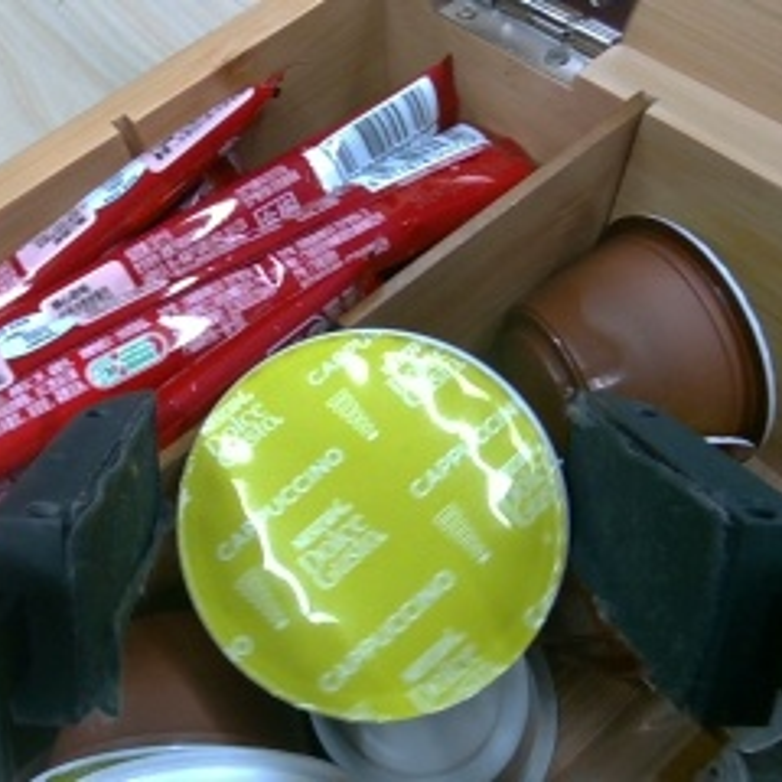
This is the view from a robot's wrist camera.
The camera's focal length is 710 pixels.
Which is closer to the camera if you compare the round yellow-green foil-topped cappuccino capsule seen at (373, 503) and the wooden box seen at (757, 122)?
The nearer one is the round yellow-green foil-topped cappuccino capsule.
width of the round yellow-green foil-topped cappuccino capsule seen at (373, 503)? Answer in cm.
That'd be about 4.5 centimeters.
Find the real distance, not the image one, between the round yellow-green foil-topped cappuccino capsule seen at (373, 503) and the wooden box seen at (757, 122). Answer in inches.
~3.8 inches
